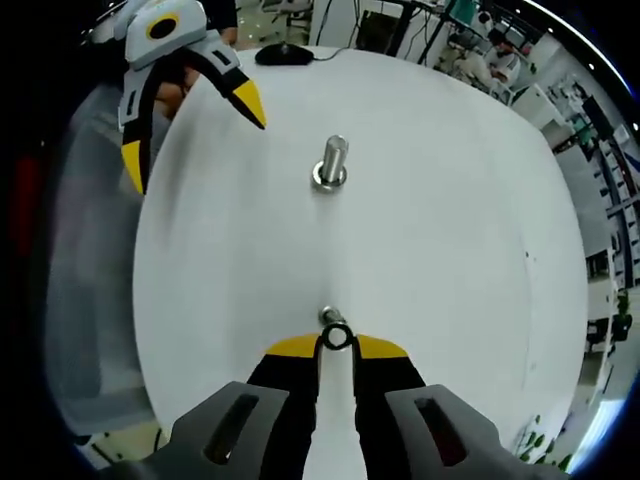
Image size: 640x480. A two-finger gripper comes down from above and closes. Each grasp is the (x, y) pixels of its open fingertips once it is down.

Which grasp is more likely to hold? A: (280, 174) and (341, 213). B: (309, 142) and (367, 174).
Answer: B

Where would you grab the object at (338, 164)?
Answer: [[311, 160], [353, 170]]

